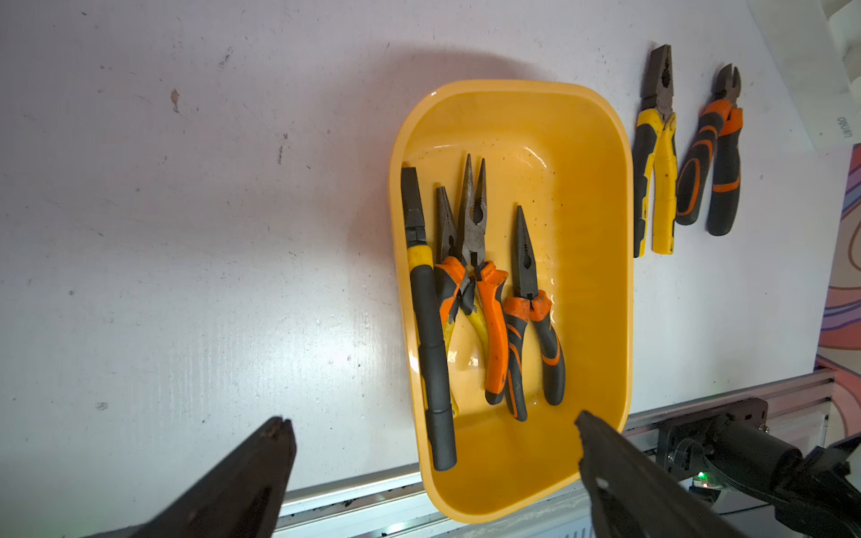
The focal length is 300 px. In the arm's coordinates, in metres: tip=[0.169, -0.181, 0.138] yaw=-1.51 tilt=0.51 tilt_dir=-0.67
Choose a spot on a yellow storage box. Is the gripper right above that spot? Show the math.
Yellow storage box: at (586, 232)
Going straight down, the gripper lands at: (367, 323)
Offset right in the image ≈ 0.163 m
Offset up in the image ≈ 0.060 m
Image right, in the arm's axes = (cos(yaw), sin(yaw)) = (cos(-1.51), sin(-1.51)) = (0.061, -0.998)
Image up, in the arm's axes = (-sin(yaw), cos(yaw)) = (0.998, 0.061)
Move = offset right × image right + offset up × image up = 0.163 × (0.061, -0.998) + 0.060 × (0.998, 0.061) = (0.070, -0.159) m
Goal = tip + move = (0.169, -0.181) + (0.070, -0.159) = (0.239, -0.340) m
Distance to move = √(0.070² + (-0.159)²) = 0.174 m
Lined up (within 0.02 m)? 0.174 ≥ 0.02, so no
